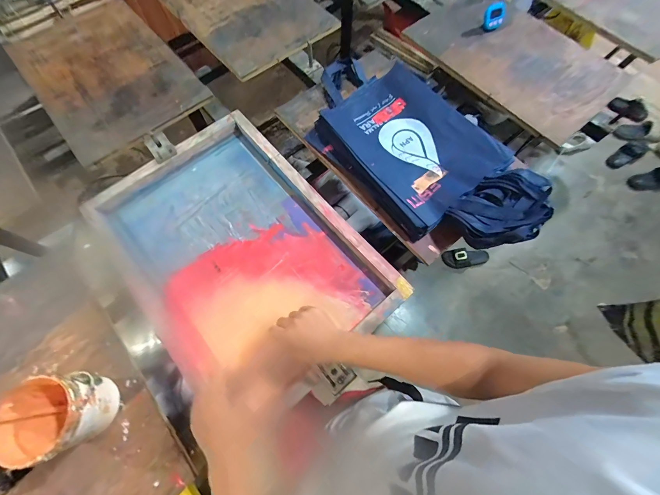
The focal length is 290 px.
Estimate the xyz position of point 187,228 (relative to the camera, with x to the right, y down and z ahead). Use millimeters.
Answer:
(-345, -47, 698)

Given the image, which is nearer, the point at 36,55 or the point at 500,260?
the point at 36,55

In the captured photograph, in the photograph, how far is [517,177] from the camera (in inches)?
23.63

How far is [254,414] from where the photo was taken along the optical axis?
0.476 metres

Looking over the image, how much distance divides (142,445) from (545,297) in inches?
71.06

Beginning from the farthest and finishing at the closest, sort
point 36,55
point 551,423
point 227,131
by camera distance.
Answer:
point 36,55 > point 227,131 > point 551,423

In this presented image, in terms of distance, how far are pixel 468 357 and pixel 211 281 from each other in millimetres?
527

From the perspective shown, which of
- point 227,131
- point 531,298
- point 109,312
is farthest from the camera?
point 531,298

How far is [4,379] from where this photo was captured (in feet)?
1.919

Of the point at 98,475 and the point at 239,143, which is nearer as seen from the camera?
the point at 98,475

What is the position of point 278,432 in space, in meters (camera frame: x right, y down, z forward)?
(-0.083, 0.302, 0.470)

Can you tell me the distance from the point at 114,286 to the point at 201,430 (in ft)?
1.340

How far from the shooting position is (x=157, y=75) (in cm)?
90.8

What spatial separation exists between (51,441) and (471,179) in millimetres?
985

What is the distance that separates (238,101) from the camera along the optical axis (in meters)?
1.900

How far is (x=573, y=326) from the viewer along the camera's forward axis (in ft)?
4.927

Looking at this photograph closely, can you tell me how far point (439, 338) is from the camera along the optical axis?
5.179ft

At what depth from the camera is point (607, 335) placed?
1.432 metres

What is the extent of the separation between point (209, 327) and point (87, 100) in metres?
0.819

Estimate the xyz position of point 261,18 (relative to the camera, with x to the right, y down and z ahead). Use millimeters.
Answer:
(-231, -774, 974)

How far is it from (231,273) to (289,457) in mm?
377

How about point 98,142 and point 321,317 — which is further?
point 98,142

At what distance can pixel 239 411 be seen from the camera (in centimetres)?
47.1
